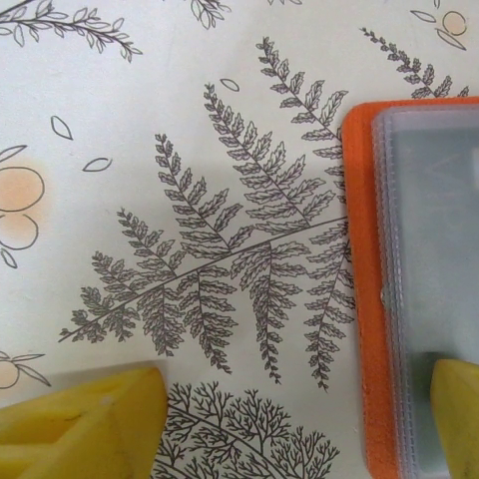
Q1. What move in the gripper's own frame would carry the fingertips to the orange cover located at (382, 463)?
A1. Right 2.2 centimeters / down 2.4 centimeters / back 0.4 centimeters

